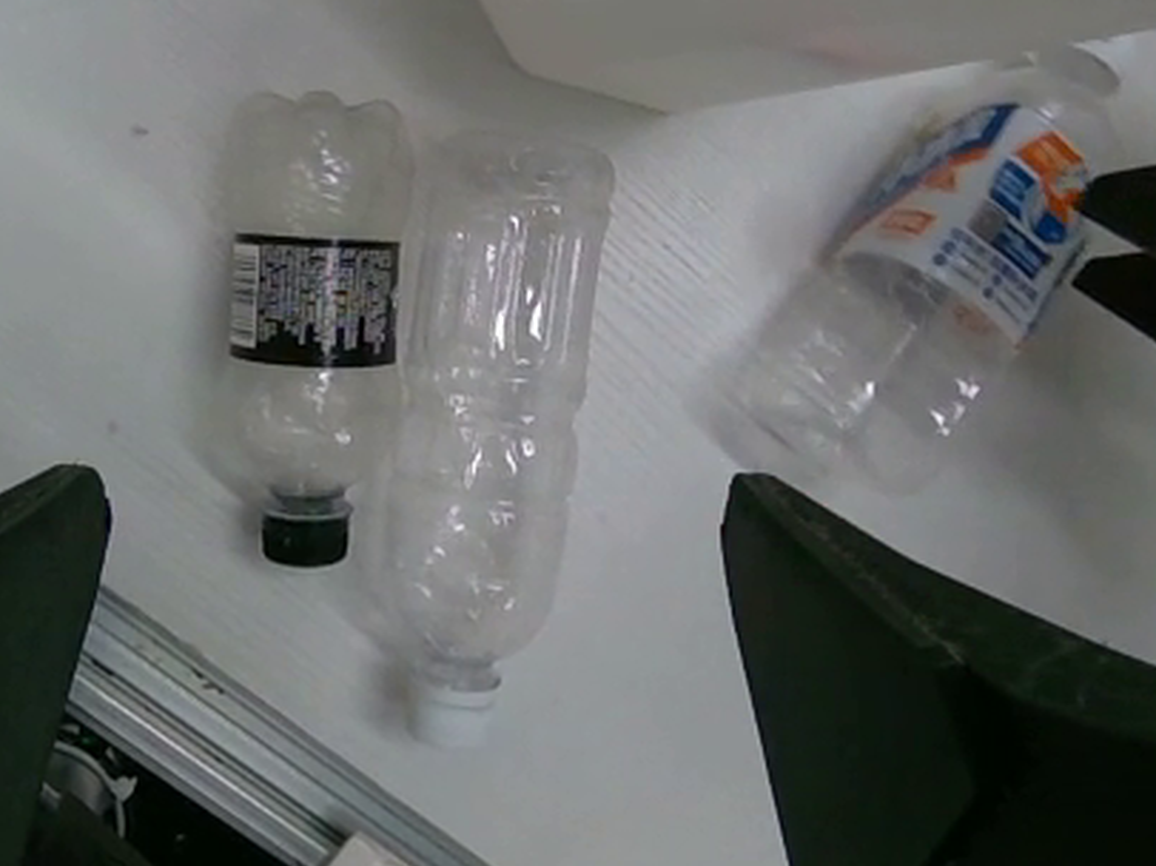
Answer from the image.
Q: Splitting the image down the middle, would the left piece hold less or more of the labelled bottle @ (314,166) than the right piece?
A: more
Q: Turning the photo upside down by flipping it top to bottom, on which side would the labelled bottle @ (314,166) appear, left or right?
A: left
